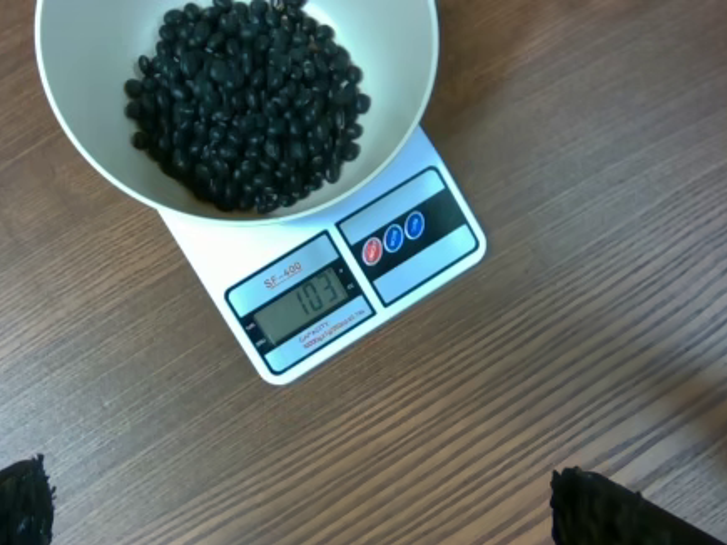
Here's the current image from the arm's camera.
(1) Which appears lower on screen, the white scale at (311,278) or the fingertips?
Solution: the fingertips
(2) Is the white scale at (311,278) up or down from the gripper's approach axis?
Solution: down
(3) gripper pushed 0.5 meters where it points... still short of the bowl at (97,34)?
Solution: no
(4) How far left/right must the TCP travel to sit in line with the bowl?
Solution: left by 0.102 meters
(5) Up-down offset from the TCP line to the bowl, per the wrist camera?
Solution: up by 0.074 meters
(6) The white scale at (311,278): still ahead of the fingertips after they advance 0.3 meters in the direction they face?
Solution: no
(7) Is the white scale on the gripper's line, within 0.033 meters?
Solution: no
